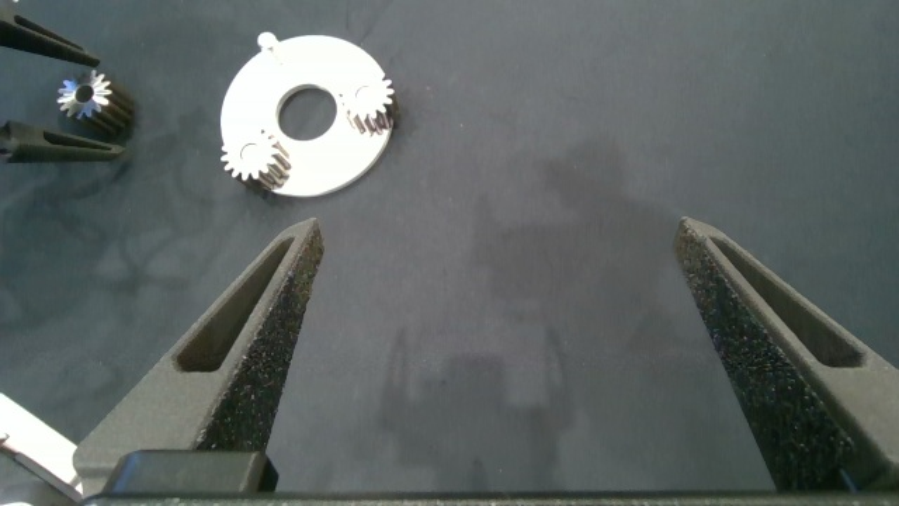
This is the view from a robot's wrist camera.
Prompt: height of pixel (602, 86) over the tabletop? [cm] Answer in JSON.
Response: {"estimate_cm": 0.0}

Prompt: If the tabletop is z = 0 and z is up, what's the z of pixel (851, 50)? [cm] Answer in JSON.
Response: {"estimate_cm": 0.0}

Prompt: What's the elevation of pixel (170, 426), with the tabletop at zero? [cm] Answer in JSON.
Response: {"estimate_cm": 26.1}

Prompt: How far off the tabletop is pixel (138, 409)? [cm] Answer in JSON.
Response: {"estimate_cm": 25.9}

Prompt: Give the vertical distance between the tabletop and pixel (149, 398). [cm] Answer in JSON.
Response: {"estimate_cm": 25.7}

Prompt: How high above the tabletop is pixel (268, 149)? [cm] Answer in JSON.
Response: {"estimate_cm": 3.2}

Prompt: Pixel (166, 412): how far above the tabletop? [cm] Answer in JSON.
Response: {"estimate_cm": 25.9}

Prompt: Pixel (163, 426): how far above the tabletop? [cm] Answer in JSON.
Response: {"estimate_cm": 26.1}

